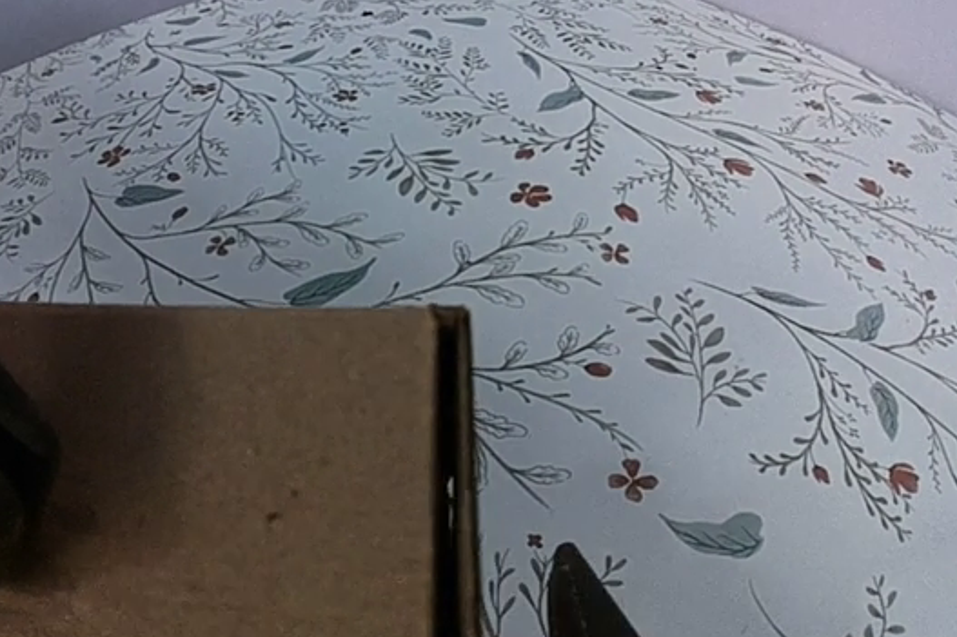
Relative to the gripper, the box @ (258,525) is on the left.
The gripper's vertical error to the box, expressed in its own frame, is 5 centimetres up.
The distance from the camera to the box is 4 centimetres.
